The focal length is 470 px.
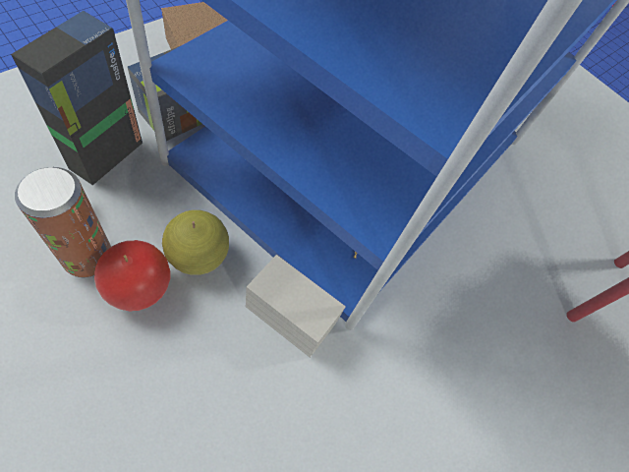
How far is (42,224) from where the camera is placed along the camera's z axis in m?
0.409

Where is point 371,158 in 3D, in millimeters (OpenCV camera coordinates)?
(55, -74, 449)

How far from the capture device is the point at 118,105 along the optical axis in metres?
0.528

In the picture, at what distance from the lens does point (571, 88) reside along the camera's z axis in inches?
31.24

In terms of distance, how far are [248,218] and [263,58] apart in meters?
0.180

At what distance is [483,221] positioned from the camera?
2.062ft

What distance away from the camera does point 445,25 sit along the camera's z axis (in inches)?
13.38

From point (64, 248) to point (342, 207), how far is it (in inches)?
10.55

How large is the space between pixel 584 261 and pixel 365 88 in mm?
477

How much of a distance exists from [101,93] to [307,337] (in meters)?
0.333

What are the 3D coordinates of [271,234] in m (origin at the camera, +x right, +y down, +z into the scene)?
(-0.050, -0.002, 0.552)

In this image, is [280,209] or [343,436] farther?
[280,209]

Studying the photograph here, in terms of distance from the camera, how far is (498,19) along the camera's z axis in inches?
13.91

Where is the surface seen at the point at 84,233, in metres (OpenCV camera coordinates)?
(-0.218, -0.002, 0.445)

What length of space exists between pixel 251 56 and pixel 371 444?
16.43 inches

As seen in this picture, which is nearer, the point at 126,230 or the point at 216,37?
the point at 216,37

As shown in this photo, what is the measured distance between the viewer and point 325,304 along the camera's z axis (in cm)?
47.6

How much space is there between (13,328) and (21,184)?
16.3cm

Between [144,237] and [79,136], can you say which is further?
[144,237]

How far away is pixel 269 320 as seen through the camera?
0.501 m

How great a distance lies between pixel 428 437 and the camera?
0.483m
